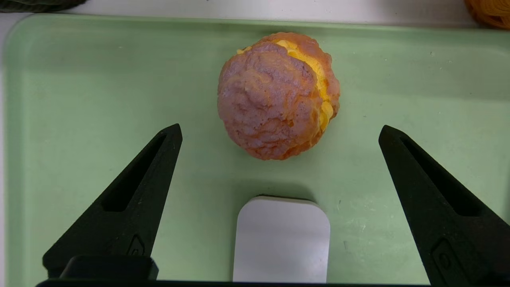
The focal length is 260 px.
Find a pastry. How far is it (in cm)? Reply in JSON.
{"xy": [279, 95], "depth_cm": 12.9}
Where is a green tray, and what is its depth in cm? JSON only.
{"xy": [80, 80], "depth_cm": 20.3}
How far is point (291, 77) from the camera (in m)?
0.128
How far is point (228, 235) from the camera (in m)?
0.200
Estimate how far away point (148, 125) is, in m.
0.200
